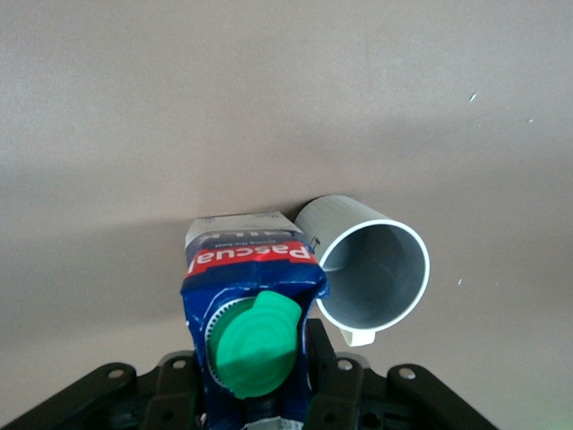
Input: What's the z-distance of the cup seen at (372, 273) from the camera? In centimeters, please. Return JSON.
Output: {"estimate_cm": 29.0}
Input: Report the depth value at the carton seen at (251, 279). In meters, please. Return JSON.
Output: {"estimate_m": 0.121}
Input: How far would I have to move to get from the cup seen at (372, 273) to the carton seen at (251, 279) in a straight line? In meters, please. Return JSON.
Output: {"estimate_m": 0.190}
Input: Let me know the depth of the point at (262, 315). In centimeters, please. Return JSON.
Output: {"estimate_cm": 11.5}
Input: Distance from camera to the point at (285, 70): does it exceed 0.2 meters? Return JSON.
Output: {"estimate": true}
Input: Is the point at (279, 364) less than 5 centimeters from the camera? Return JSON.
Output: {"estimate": false}
